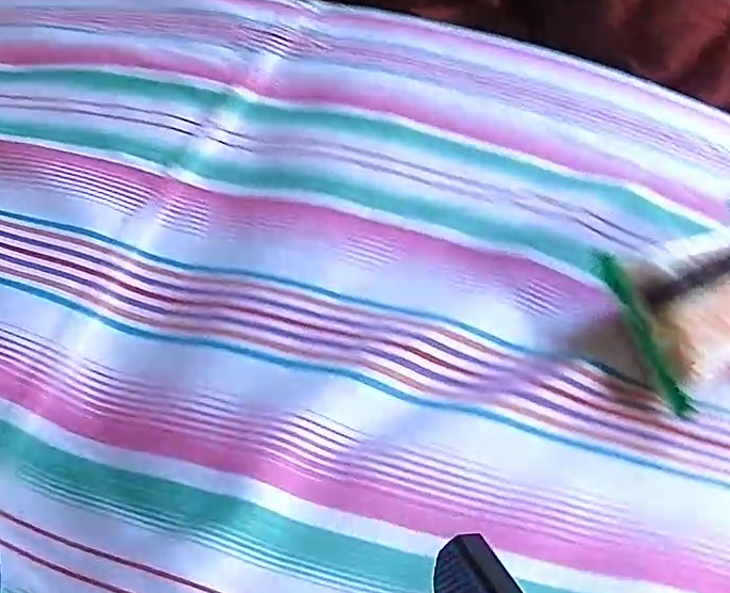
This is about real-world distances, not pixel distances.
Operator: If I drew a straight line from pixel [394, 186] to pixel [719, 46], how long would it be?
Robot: 37.4 cm.
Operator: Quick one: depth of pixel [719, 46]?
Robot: 44.3 cm.
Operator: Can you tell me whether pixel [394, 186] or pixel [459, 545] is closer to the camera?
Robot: Pixel [459, 545].
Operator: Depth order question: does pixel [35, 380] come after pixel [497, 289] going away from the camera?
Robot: No.
